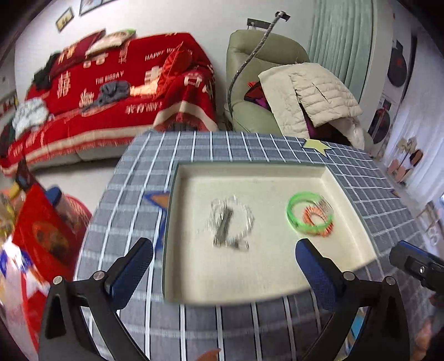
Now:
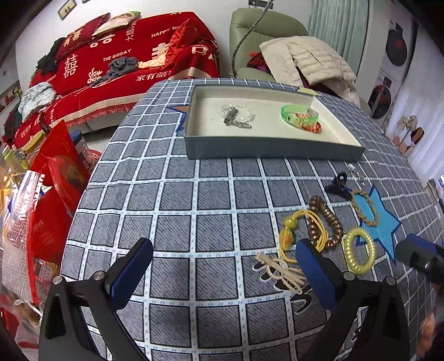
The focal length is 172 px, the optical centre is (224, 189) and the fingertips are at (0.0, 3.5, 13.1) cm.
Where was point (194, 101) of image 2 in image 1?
[176, 191]
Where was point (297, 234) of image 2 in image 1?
out of view
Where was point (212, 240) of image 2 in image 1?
out of view
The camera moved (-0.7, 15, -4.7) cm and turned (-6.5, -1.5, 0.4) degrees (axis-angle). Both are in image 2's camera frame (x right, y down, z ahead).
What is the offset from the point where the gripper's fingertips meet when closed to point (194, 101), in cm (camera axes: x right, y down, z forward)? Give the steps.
Same point in image 1: (176, 191)
Lens distortion: too large to triangulate
Estimated depth ≈ 29.2 cm
Right of the camera ≈ -5.6 cm
Down from the camera ≈ -16.8 cm
From the fingertips = (right, down, depth) − fingertips = (-5.6, -16.8, 29.2) − (0.0, 3.5, 13.1) = (-5.6, -20.3, 16.1) cm
Is that point where the fingertips would close? no
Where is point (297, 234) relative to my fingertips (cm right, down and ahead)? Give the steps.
Same point in image 1: out of view, so can't triangulate
Estimated depth ≈ 15.7 cm
Right of the camera ≈ 7.4 cm
Down from the camera ≈ 4.5 cm
From the fingertips = (right, down, depth) − fingertips = (7.4, 4.5, 15.7) − (0.0, 3.5, 13.1) = (7.4, 1.0, 2.6) cm
Is that point where the fingertips would close? no
